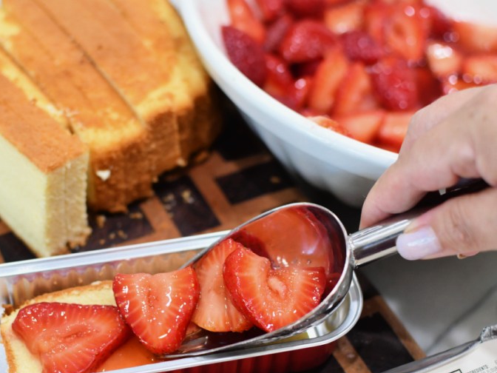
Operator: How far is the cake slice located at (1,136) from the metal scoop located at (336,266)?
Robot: They're about 0.140 meters apart.
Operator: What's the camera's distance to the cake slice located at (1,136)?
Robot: It's about 0.409 meters away.
